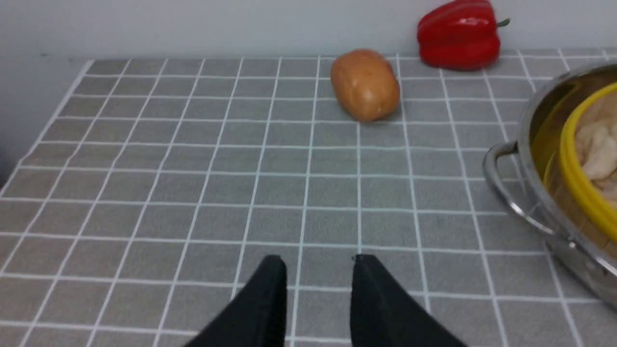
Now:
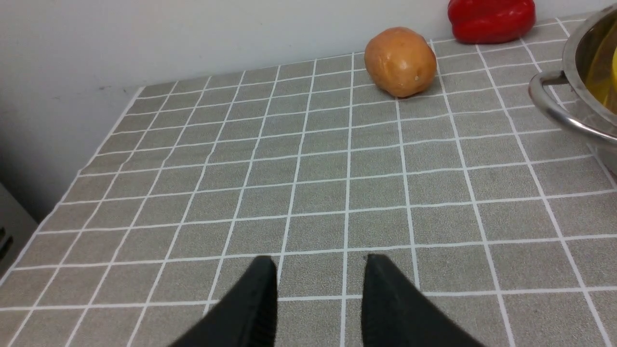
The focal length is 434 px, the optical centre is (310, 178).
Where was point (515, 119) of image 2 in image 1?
[466, 162]
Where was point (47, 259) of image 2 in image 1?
out of view
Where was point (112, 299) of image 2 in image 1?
[59, 318]
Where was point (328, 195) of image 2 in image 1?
[284, 224]
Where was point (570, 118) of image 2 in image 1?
[513, 203]
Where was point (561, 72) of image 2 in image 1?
[514, 144]
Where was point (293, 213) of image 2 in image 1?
[248, 240]
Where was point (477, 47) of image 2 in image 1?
[441, 71]
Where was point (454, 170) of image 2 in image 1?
[405, 212]
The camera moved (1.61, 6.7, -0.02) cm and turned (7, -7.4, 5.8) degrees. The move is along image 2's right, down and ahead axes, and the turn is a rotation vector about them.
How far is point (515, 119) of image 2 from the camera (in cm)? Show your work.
Match in image 1: (466, 162)
Lens distortion: small
Corrected for the turn = (466, 162) rotated by (-7, 7.4, -5.8) degrees = (533, 196)
Parallax in y = 196 - 119 = 77 px
Pixels from centre = 196 - 178 = 18 px
Depth = (focal length * move down - pixels from centre * move ahead) / parallax = (434 * 6.7 - 18 * (-0.02)) / 77 = (2907.8 - (-0.36)) / 77 = 2908.16 / 77 = 37.8 cm
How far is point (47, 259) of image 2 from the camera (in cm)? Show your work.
Match in image 1: out of view, so can't triangulate
Depth by eye ~ 35.1 cm
